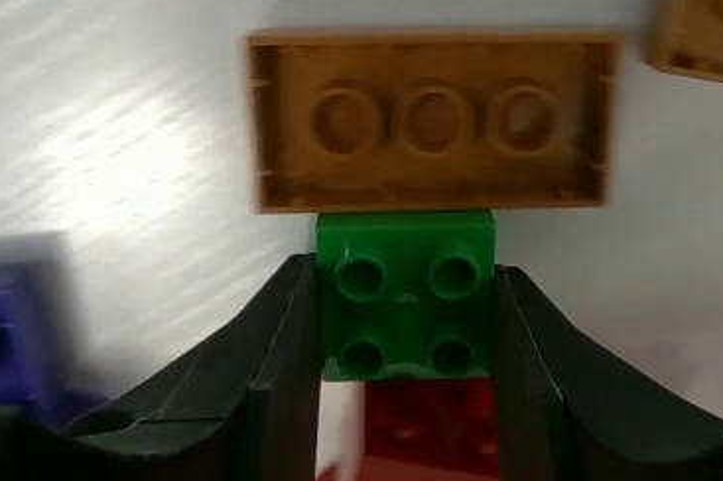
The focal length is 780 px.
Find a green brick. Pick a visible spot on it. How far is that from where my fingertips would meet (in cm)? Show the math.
Where the fingertips would meet: at (403, 292), depth ~ 14.9 cm
Green brick: at (406, 276), depth ~ 13.8 cm
Ahead = object depth - fingertip depth = 13.8 - 14.9 = -1.1 cm
Right of the fingertips ~ 0.1 cm
Down from the fingertips ~ -0.4 cm
Total distance = sqrt(ahead**2 + right**2 + down**2) = sqrt((-1.1)**2 + 0.1**2 + (-0.4)**2) = 1.2 cm
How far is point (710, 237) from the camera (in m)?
0.159
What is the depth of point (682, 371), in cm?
17.0
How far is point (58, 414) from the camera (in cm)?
15.4
